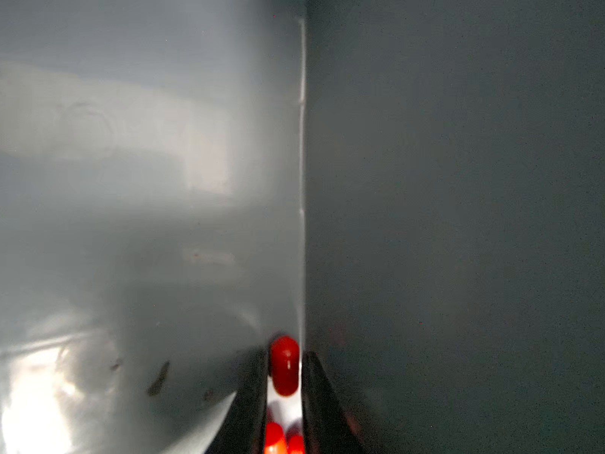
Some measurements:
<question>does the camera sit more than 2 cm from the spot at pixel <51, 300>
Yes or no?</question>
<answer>Yes.</answer>
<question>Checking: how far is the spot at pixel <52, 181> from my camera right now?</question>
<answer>About 5.8 cm.</answer>
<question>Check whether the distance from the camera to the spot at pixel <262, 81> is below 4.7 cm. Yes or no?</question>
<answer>No.</answer>
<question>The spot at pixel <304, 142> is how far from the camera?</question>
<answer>About 9.3 cm.</answer>
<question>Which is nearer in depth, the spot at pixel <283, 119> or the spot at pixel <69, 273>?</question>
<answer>The spot at pixel <69, 273>.</answer>
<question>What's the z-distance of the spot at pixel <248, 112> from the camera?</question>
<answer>About 8.1 cm.</answer>
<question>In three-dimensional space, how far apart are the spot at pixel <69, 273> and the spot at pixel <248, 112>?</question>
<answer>About 6.5 cm.</answer>
